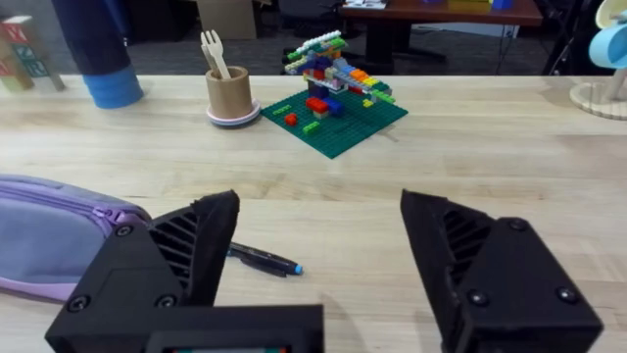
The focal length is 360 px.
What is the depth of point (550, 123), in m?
0.51
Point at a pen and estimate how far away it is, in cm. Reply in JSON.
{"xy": [262, 260], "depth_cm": 33.3}
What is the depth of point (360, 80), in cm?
46.8
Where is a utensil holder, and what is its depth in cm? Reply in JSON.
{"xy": [228, 92], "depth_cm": 48.8}
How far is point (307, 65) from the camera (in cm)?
48.6
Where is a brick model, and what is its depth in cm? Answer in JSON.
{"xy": [333, 88], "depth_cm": 50.2}
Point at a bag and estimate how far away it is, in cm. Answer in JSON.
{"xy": [49, 235], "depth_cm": 28.5}
